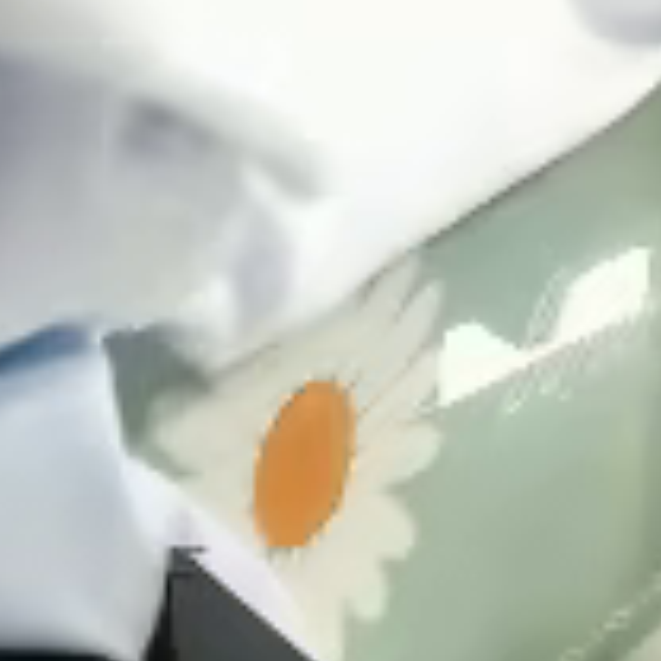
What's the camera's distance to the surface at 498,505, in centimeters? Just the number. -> 42.8
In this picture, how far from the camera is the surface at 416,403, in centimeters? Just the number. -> 37.6
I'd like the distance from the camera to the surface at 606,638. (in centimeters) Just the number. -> 52.1
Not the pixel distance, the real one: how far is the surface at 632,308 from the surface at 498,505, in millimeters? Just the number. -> 87
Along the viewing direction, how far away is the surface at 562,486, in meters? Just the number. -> 0.462
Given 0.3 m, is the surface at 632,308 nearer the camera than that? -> No
